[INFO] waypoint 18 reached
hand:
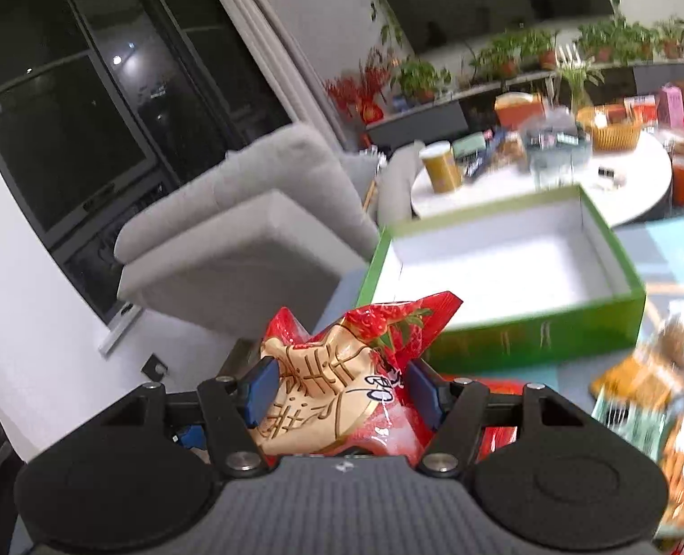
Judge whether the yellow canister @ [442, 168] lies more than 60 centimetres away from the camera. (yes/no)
Yes
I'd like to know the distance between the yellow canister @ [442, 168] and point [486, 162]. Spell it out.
Fourteen centimetres
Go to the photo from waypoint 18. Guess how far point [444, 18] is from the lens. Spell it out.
One hundred sixty-four centimetres
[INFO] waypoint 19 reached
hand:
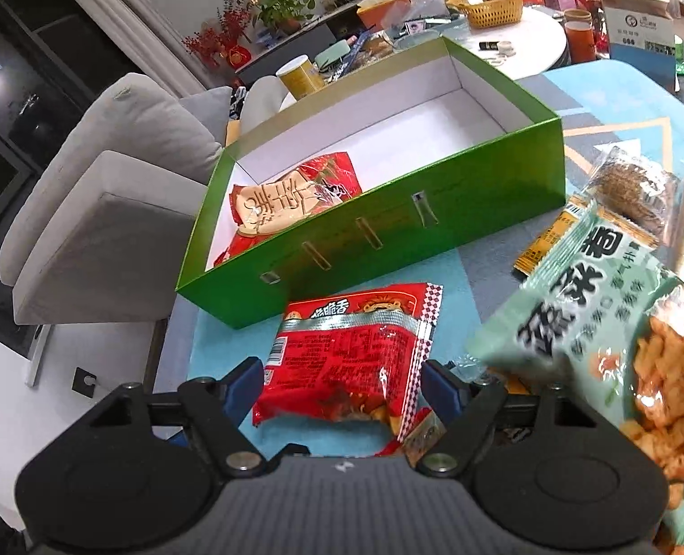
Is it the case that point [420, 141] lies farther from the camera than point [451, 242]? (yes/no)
Yes
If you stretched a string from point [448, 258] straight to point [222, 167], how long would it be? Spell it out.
Twenty-six centimetres
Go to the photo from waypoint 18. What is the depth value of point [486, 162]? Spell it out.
Eighty centimetres
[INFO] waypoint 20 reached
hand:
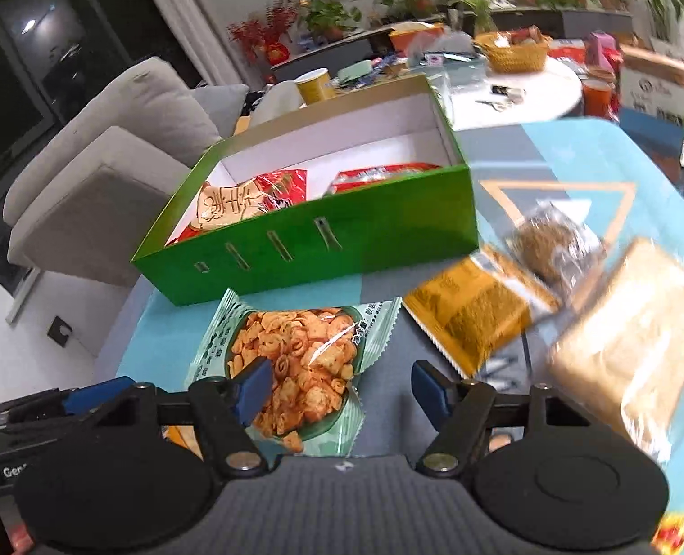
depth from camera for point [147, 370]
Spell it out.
Twenty-six centimetres
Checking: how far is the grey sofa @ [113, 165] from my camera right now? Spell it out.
Thirty-five centimetres
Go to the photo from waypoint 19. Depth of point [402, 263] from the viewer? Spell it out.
Twenty-two centimetres
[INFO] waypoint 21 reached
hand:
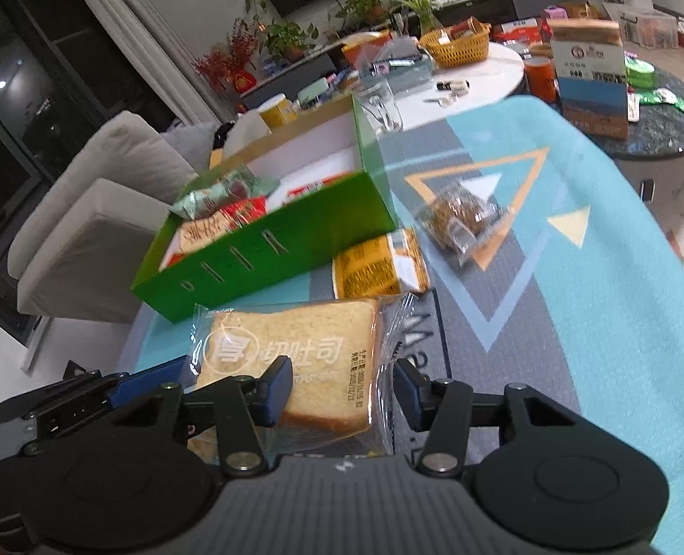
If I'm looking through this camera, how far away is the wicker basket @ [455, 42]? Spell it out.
Sixty-two centimetres
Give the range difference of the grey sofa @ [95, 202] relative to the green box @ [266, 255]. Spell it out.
Thirteen centimetres
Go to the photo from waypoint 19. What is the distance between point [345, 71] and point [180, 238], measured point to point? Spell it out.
Fifty-four centimetres
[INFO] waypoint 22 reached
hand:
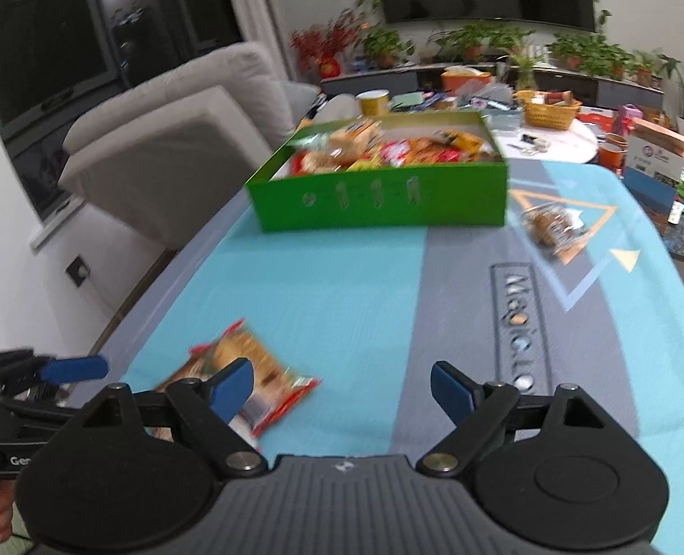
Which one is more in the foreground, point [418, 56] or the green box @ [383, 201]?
The green box @ [383, 201]
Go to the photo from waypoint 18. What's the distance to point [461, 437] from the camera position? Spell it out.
Six centimetres
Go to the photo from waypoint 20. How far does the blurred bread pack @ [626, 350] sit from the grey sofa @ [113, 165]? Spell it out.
Fifty-three centimetres
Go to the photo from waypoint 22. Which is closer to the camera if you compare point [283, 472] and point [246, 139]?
Point [283, 472]
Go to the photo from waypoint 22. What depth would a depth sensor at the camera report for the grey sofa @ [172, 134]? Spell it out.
Forty-seven centimetres
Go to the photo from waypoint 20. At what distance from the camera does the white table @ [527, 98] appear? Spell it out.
Fifty-one centimetres
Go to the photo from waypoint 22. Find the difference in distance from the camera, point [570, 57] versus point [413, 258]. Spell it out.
One hundred twenty-one centimetres
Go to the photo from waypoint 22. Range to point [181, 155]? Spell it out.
Fifty-three centimetres
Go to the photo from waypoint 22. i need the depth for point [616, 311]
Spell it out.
Twenty centimetres
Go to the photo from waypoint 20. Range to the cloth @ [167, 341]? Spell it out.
Twenty-seven centimetres
